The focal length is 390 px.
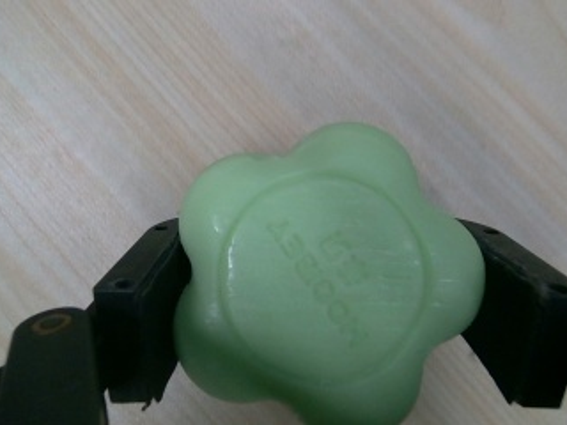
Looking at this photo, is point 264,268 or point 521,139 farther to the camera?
point 521,139

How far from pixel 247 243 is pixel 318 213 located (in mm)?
14

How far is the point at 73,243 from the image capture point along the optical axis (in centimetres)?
11.8

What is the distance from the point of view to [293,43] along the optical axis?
0.122m

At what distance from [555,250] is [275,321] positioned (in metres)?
0.109

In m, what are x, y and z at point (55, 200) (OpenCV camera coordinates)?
(-0.070, -0.004, 0.118)

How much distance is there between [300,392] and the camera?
69 mm

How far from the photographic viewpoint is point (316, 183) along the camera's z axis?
70 mm

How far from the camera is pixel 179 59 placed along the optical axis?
0.395 ft

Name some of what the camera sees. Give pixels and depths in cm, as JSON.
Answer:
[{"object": "green flower-shaped soap", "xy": [323, 280], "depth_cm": 6.8}]

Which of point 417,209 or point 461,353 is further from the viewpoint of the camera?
point 461,353

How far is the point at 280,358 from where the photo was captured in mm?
68

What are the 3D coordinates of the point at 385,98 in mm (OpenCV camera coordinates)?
(33, -37, 124)

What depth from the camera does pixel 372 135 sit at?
0.076m

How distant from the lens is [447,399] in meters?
0.125

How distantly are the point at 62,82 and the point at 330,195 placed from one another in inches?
3.88

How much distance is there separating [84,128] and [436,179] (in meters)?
0.113
